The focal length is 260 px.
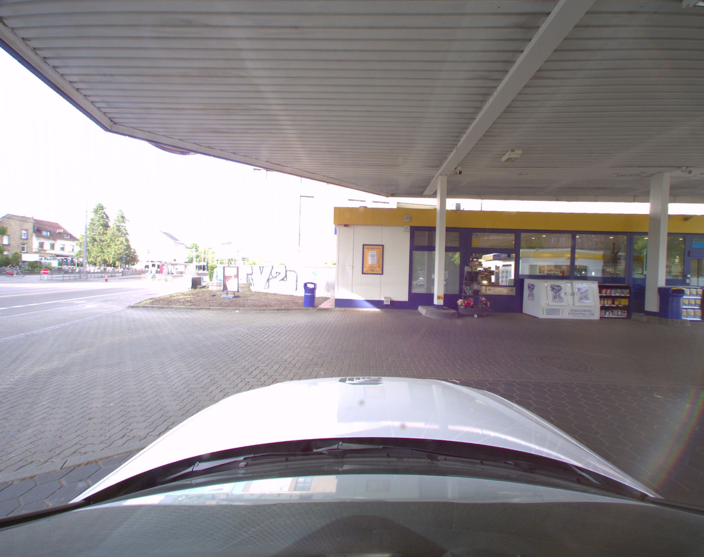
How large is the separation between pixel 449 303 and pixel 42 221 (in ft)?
340

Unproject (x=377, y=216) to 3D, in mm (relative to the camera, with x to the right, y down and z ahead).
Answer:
(708, -2090, 9260)

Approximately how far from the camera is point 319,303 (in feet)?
35.0

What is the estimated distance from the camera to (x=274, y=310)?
31.1 ft

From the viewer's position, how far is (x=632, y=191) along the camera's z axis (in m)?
9.96

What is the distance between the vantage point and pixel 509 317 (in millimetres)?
8194

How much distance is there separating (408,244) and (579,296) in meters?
5.52

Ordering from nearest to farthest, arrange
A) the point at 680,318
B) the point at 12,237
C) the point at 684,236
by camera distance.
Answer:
the point at 680,318, the point at 684,236, the point at 12,237

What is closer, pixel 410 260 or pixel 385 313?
pixel 385 313

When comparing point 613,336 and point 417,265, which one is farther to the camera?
point 417,265

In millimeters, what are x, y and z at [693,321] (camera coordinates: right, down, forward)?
(10583, 1391, 8274)

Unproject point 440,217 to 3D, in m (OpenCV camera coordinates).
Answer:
(2.68, -1.88, 8.39)

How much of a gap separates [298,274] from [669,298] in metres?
14.9

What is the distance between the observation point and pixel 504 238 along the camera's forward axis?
1102 cm

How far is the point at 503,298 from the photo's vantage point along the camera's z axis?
926cm

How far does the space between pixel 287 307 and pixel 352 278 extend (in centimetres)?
274

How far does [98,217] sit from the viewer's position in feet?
206

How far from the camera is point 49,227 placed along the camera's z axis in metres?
68.3

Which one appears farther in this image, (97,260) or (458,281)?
(97,260)

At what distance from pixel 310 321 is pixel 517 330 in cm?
550

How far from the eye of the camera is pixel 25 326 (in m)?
7.76

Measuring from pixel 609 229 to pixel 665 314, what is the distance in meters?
2.98

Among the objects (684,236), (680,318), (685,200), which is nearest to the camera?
(680,318)
